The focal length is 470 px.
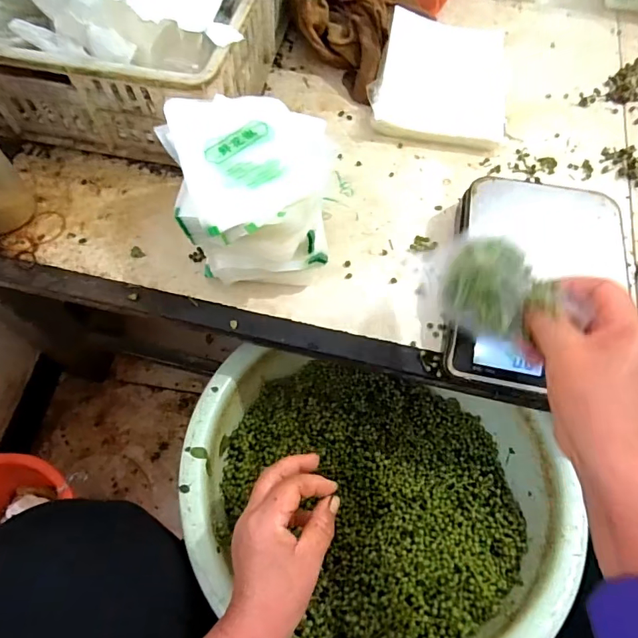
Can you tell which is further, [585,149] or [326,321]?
[585,149]

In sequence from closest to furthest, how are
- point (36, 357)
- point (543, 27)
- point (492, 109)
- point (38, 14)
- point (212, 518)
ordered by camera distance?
1. point (212, 518)
2. point (38, 14)
3. point (492, 109)
4. point (543, 27)
5. point (36, 357)

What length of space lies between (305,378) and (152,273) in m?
0.22

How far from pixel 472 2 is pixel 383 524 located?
75.3 centimetres

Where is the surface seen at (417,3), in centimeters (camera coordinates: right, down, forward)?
(13.7, -44.1, 66.2)

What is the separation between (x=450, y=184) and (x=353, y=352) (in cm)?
24.2

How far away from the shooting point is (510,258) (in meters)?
0.35

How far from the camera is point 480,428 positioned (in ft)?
1.91

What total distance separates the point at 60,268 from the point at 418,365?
37.9 cm

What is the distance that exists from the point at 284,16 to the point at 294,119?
0.32m

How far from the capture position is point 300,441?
20.22 inches

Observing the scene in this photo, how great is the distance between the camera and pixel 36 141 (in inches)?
22.31

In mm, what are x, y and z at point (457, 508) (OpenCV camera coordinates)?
(146, 199, 499)

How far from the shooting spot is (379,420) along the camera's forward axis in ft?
1.86

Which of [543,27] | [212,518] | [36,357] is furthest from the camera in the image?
[36,357]

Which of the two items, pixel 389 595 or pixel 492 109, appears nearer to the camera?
pixel 389 595

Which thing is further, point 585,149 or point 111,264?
point 585,149

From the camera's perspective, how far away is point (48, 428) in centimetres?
88.0

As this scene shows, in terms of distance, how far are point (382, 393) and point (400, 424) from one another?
4.3 centimetres

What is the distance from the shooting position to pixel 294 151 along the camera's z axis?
422mm

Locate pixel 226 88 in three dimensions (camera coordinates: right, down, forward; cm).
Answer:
(-9.8, -24.4, 50.0)

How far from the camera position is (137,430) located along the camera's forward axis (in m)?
0.89

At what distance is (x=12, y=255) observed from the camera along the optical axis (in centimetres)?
50.0
